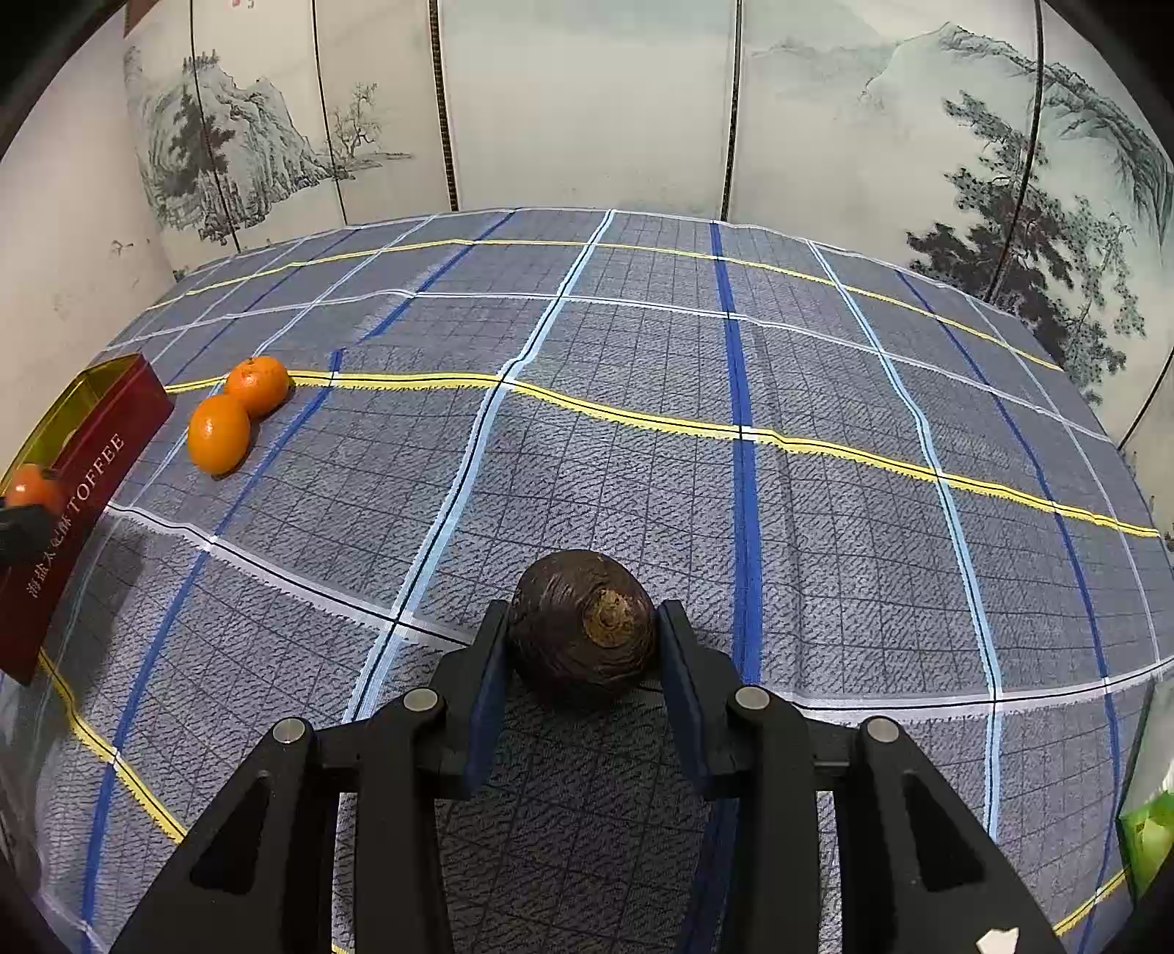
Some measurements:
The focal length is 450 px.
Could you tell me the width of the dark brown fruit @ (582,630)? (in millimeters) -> 34 mm
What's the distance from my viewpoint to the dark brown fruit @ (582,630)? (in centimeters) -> 9.8 cm
